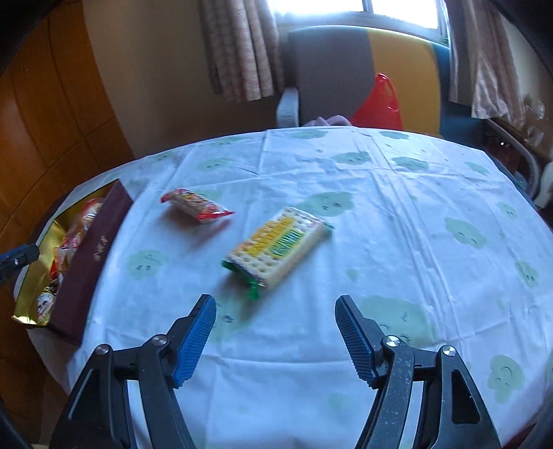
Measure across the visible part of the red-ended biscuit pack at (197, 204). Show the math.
Physical size ~ 2.9 cm
Opposite edges: (191, 216), (202, 195)
Apparent size = sqrt((202 - 191)**2 + (216 - 195)**2) = 24 px
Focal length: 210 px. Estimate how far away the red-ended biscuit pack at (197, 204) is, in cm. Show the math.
Depth = focal length * physical size / apparent size = 210 * 2.9 / 24 = 25.4 cm
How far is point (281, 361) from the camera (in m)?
0.138
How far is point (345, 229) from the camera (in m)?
0.215
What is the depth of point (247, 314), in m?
0.168
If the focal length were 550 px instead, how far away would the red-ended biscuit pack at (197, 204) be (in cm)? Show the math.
Depth = focal length * physical size / apparent size = 550 * 2.9 / 24 = 66.5 cm
